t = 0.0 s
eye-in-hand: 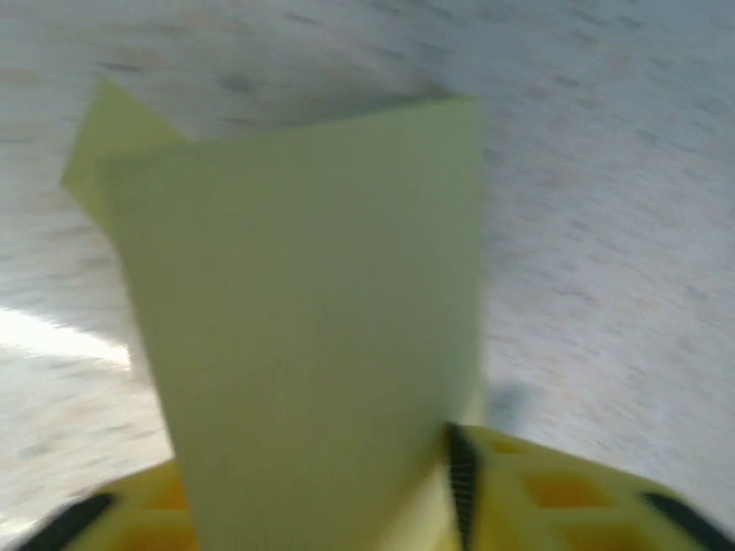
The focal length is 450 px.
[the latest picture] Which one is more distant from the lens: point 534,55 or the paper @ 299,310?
point 534,55
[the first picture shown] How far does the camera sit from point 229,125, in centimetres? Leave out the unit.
9.0
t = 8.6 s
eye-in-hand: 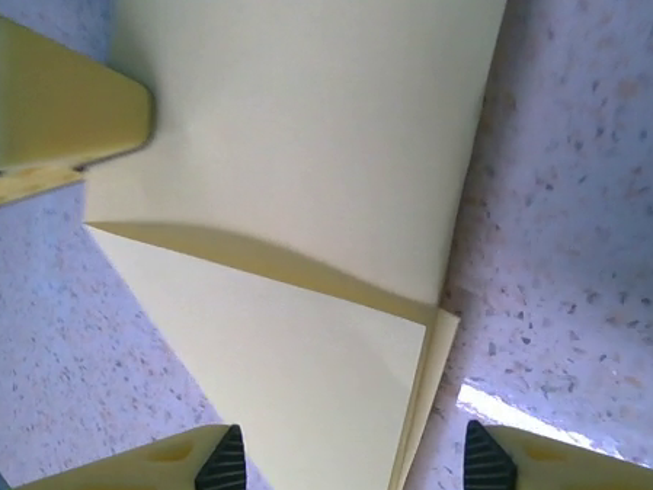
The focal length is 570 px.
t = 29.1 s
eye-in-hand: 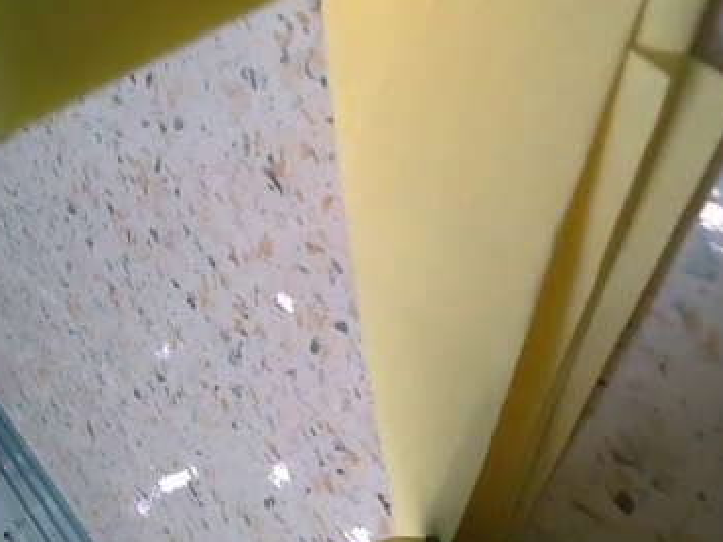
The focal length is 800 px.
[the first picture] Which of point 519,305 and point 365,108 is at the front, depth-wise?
point 365,108
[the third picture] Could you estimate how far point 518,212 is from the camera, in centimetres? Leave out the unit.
6.7
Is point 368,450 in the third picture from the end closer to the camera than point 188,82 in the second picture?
Yes
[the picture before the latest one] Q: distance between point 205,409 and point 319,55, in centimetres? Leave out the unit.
13.9
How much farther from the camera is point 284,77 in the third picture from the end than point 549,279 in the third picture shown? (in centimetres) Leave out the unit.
2.4
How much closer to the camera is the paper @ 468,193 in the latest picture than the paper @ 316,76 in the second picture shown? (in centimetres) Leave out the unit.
6.5
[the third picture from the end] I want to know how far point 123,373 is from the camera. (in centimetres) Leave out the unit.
10.1
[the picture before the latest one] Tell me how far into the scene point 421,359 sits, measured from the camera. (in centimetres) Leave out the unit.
14.1
